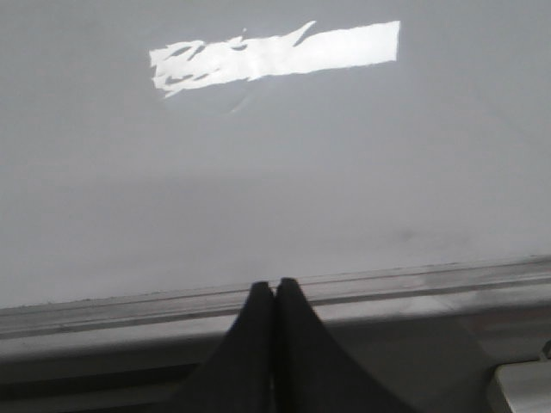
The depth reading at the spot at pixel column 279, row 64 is 19 cm.
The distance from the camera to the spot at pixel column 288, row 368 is 8 cm.
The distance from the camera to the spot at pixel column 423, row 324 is 18 cm.
